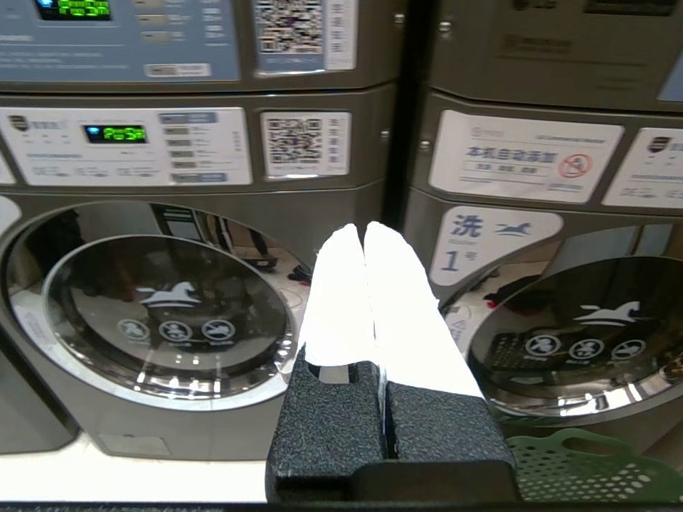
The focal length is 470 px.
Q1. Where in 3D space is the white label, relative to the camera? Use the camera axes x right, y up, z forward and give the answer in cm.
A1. [22.9, 11.2, 53.8]

